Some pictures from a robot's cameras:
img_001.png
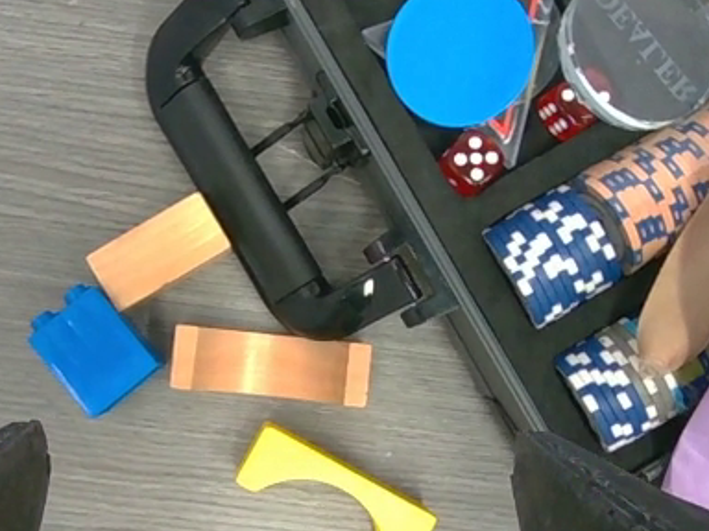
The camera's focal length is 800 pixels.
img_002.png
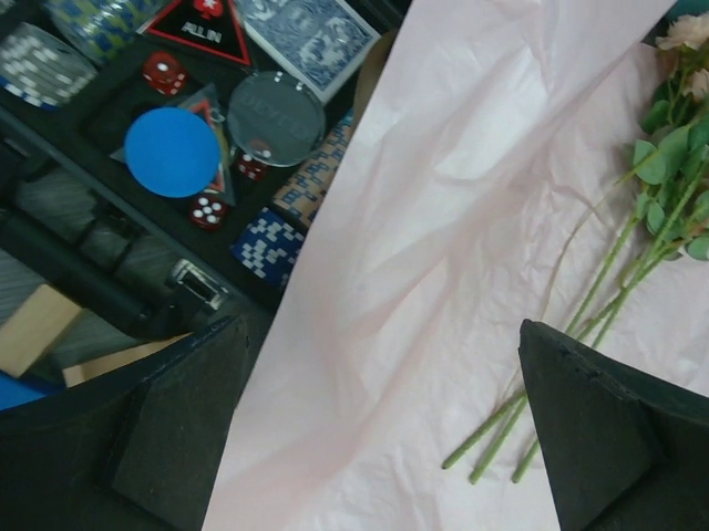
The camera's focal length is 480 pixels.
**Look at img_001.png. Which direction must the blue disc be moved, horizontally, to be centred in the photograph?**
Left

